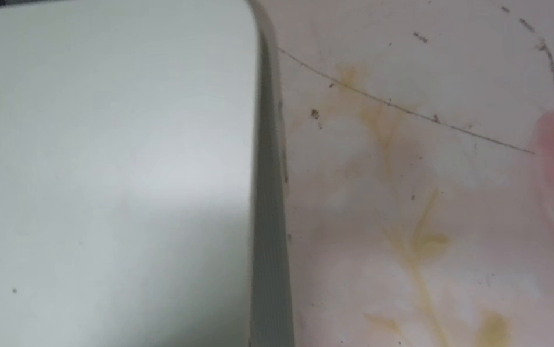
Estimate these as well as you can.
Need depth of the surface at (211, 238) from the camera.
(A) 8.1in
(B) 5.8in
(C) 2.9in
(D) 4.1in
C
I need the actual distance from the surface at (211, 238) to the surface at (2, 228), not the on-screen one.
(A) 1.5in
(B) 2.4in
B
how much further back is the surface at (325, 51) compared to the surface at (2, 228)
(A) 4.0in
(B) 2.8in
(C) 5.7in
A
Distance of the surface at (445, 105) from the lens?
(A) 12.1in
(B) 7.1in
B
